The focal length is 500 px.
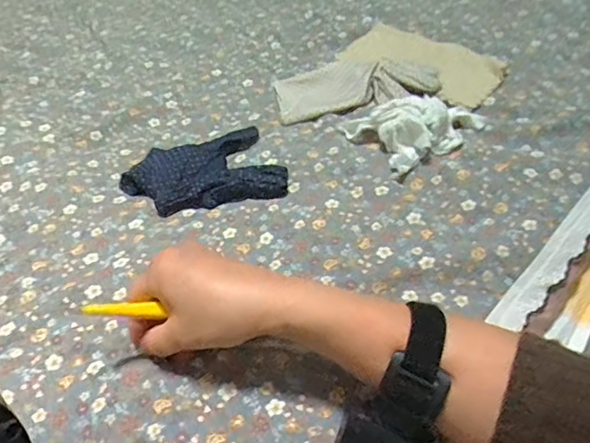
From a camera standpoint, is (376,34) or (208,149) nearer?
(208,149)

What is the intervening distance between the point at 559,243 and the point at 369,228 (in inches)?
6.34

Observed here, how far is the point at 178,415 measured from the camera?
35.3 cm

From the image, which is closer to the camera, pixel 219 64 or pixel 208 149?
pixel 208 149

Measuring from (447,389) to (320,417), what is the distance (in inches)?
4.10

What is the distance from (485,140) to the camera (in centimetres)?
48.9

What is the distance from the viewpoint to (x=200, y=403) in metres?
0.356

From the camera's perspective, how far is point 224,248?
45.0 cm

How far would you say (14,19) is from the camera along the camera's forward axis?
0.830m

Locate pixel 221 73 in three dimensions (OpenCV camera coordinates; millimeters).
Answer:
(-95, -193, 649)

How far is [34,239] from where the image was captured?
47.2 centimetres

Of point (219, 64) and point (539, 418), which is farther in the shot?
point (219, 64)

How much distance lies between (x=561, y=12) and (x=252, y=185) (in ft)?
1.371

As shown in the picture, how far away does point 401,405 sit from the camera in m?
0.301

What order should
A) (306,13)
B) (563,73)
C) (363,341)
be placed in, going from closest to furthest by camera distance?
(363,341) → (563,73) → (306,13)

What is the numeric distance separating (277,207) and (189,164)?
10.9 centimetres

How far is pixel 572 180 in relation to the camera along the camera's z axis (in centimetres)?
45.4

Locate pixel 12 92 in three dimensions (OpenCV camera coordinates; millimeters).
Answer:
(-374, -170, 660)

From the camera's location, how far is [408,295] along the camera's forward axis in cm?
41.6

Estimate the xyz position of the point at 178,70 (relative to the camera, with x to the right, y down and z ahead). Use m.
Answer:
(-0.153, -0.200, 0.660)

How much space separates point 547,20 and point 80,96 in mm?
581

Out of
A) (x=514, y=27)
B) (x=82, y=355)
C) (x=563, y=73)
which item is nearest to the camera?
(x=82, y=355)

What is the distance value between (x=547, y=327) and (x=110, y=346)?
35.3 cm
